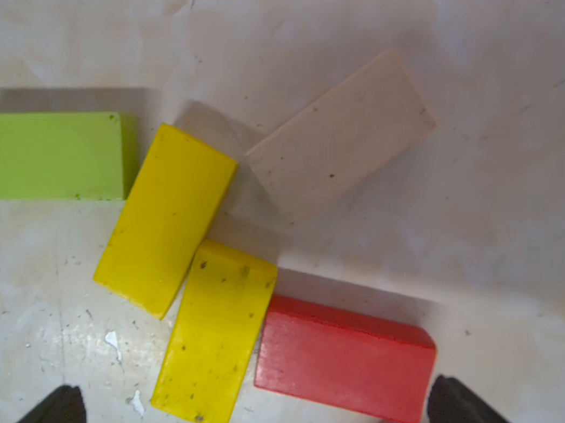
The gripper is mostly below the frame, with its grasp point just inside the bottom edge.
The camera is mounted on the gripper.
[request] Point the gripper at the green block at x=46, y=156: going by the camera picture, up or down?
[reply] Up, toward the green block at x=46, y=156.
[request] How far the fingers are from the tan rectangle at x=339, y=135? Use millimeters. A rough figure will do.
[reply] approx 83 millimetres
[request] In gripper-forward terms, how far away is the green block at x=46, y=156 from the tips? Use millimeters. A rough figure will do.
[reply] About 61 millimetres along the axis.
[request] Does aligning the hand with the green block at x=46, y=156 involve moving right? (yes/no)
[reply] No.
